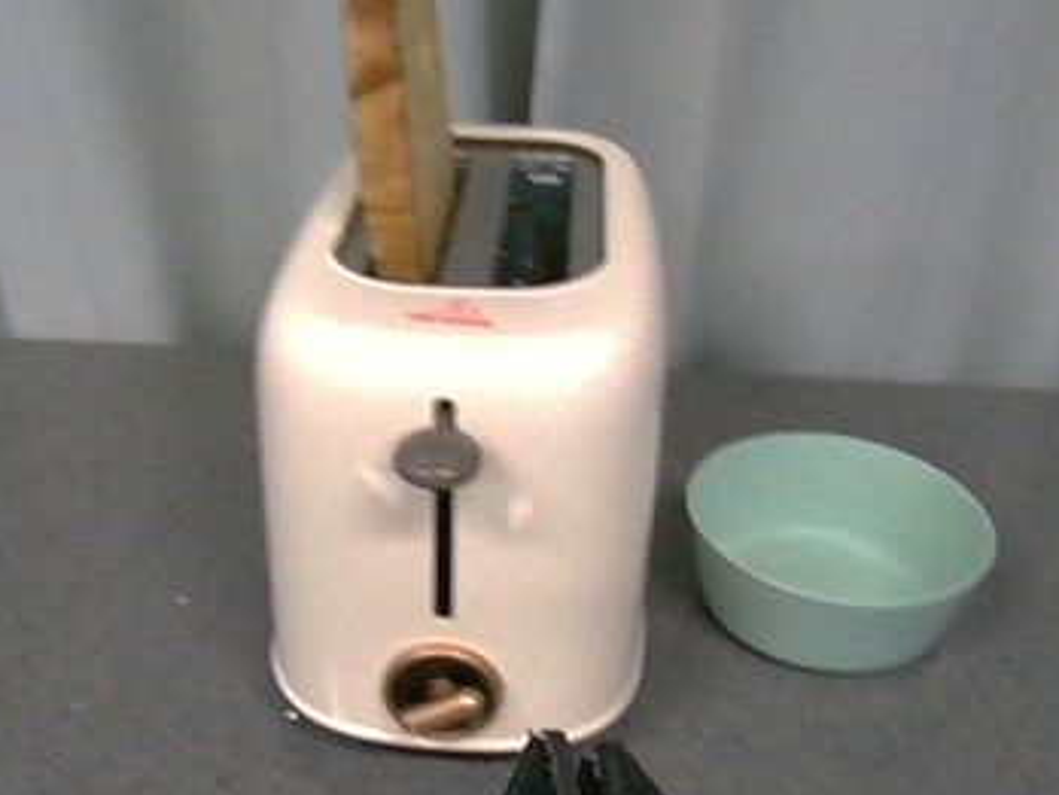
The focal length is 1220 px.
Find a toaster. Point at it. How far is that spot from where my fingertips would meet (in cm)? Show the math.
Where the fingertips would meet: at (564, 782), depth ≈ 10.2 cm
Toaster: at (464, 424), depth ≈ 34.1 cm
Ahead = object depth - fingertip depth = 34.1 - 10.2 = 23.9 cm
Right of the fingertips ≈ -0.7 cm
Down from the fingertips ≈ -5.0 cm
Straight-line distance = √(ahead² + right² + down²) = √(23.9² + (-0.7)² + (-5.0)²) = 24.4 cm
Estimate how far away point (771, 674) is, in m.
0.472
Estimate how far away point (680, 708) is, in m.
0.456
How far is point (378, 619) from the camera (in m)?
0.384
